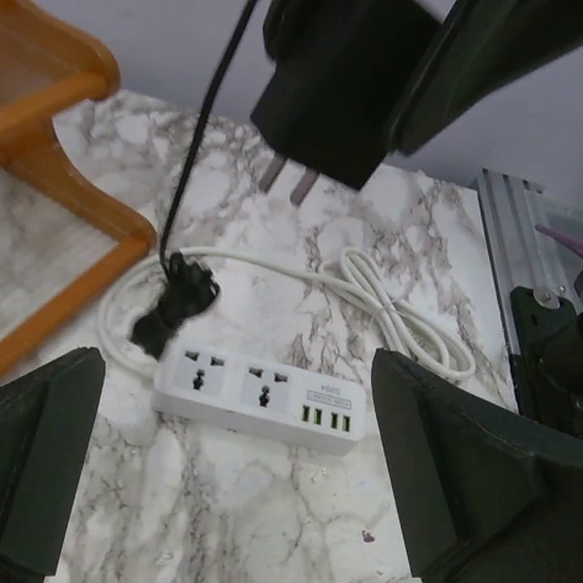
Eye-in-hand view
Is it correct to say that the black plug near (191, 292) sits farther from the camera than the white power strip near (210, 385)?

no

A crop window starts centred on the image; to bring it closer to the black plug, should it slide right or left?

left

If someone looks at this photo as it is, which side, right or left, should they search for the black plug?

left

